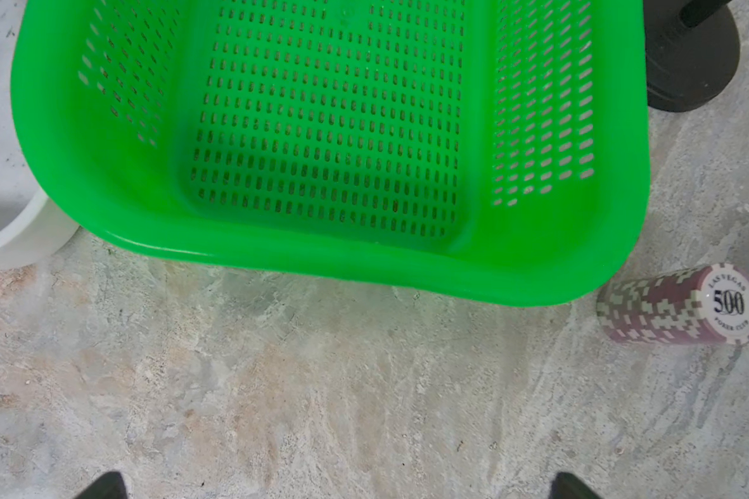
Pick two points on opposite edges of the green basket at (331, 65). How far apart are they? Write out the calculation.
True size ≈ 26.9 cm
Edge pixels: (12, 75), (644, 75)
Apparent size = 644 - 12 = 632 px
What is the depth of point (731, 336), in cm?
21.9
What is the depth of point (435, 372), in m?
0.263
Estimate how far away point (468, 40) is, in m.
0.304
